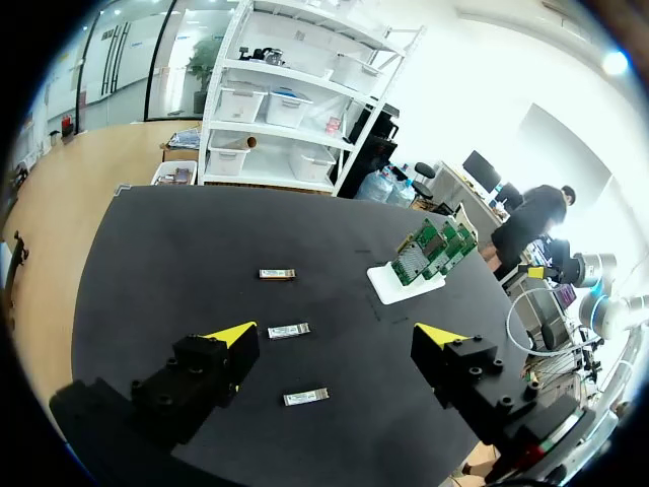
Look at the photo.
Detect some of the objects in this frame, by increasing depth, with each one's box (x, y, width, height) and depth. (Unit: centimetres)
1. green circuit board: [391, 219, 86, 66]; 32.5 cm
2. white plastic stand: [367, 262, 78, 42]; 40.0 cm
3. white storage bin: [215, 81, 53, 42]; 97.0 cm
4. white storage bin: [330, 54, 53, 39]; 110.8 cm
5. white storage bin: [151, 160, 46, 26]; 110.8 cm
6. cardboard box: [160, 144, 39, 17]; 114.6 cm
7. white storage bin: [266, 87, 46, 41]; 115.3 cm
8. white storage bin: [206, 131, 44, 45]; 124.5 cm
9. white storage bin: [289, 144, 47, 39]; 155.9 cm
10. large water bottle: [355, 169, 38, 34]; 181.6 cm
11. large water bottle: [386, 179, 30, 29]; 189.0 cm
12. black office chair: [412, 162, 23, 40]; 222.6 cm
13. black computer monitor: [462, 150, 39, 43]; 239.5 cm

